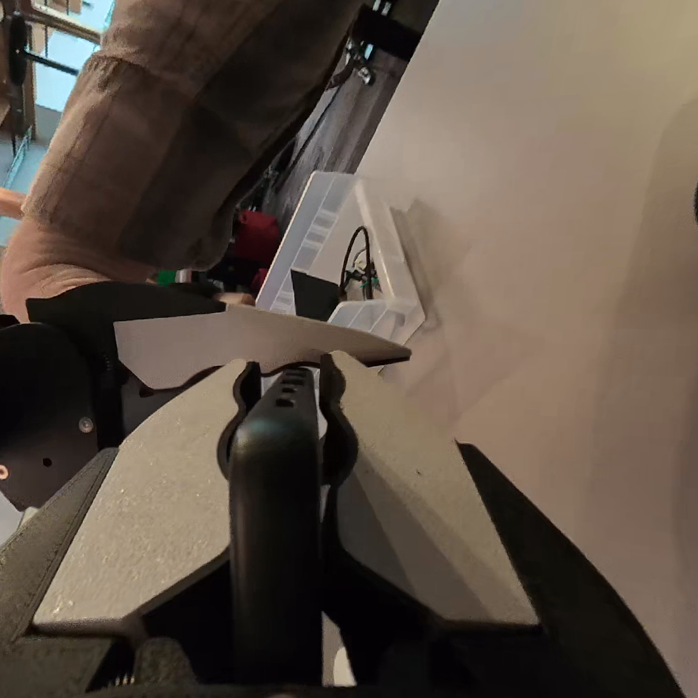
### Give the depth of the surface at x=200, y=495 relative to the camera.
About 7.6 cm

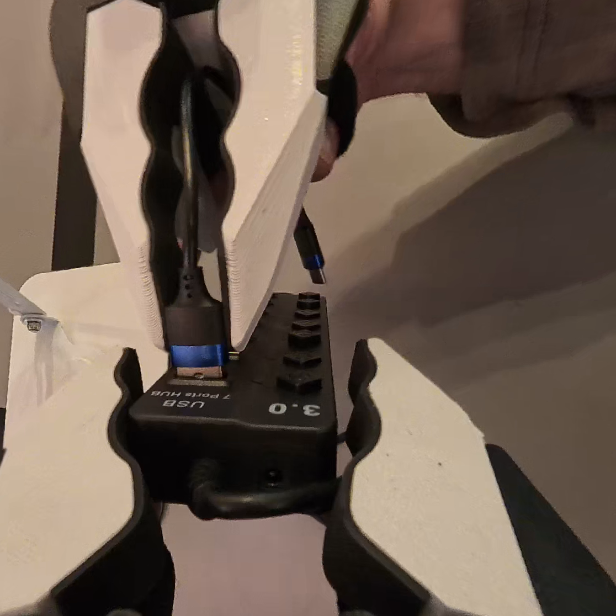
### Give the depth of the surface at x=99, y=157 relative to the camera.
About 12.0 cm

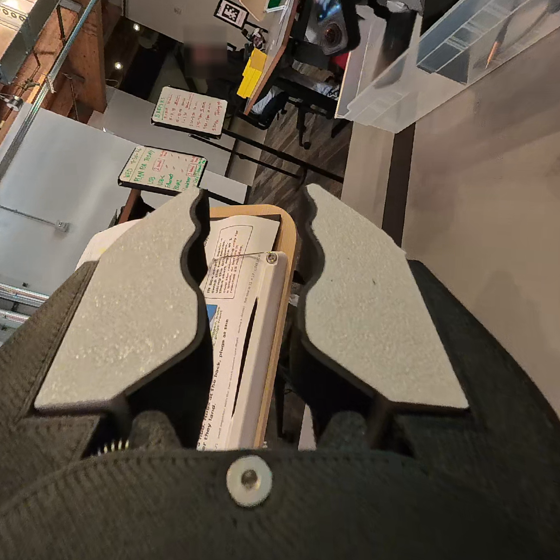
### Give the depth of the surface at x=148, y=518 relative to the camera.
About 5.0 cm

